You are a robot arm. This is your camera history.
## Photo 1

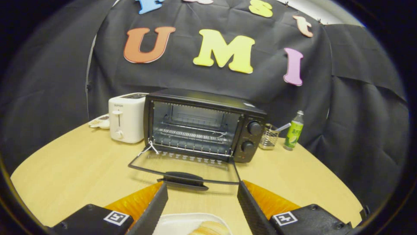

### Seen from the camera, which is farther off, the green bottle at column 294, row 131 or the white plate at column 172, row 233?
green bottle

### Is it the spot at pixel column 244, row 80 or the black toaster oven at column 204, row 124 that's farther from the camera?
spot at pixel column 244, row 80

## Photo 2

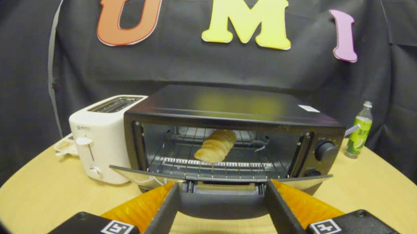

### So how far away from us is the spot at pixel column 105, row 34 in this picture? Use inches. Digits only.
21.7

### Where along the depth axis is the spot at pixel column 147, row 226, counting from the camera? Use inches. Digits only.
3.1

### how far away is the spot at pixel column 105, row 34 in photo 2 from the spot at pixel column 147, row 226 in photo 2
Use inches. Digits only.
29.6

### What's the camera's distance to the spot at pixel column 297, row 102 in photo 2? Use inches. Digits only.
13.1

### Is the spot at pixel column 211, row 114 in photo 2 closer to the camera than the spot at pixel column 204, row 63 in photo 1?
yep

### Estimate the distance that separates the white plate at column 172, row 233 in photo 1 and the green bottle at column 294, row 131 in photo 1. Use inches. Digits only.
24.7

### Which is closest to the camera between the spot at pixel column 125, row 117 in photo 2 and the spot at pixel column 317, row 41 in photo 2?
spot at pixel column 125, row 117 in photo 2

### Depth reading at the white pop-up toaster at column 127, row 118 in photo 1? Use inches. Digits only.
15.0

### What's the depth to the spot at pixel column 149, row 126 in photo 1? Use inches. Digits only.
14.6

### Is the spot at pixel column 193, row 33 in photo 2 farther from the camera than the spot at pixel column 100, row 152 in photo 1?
yep

